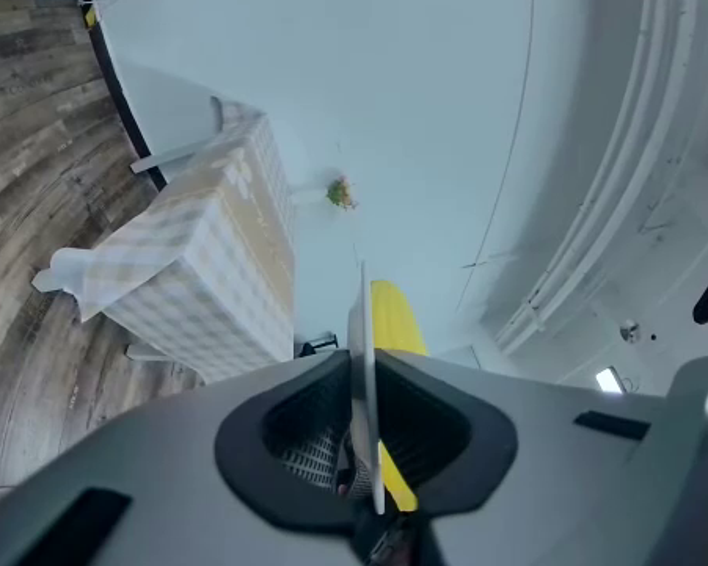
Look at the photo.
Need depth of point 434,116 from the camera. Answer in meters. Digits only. 0.980
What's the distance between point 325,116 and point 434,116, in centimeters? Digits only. 55.5
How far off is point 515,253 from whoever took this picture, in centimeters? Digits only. 204.5
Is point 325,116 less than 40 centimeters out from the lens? no
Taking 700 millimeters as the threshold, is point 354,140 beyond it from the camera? yes
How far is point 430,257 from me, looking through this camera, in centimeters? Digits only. 186.3
